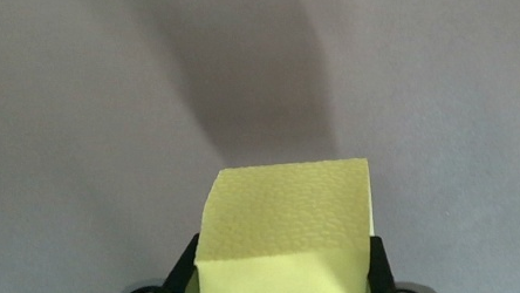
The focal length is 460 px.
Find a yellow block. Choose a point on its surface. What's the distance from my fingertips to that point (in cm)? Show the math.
Where the fingertips would meet: at (286, 275), depth ≈ 16.4 cm
Yellow block: at (284, 236), depth ≈ 13.6 cm
Ahead = object depth − fingertip depth = 13.6 − 16.4 = -2.8 cm
Right of the fingertips ≈ 0.1 cm
Down from the fingertips ≈ -2.3 cm
Distance = √(ahead² + right² + down²) = √((-2.8)² + 0.1² + (-2.3)²) = 3.6 cm
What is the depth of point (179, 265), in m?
0.14
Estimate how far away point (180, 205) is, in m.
0.27
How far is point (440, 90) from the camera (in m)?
0.24
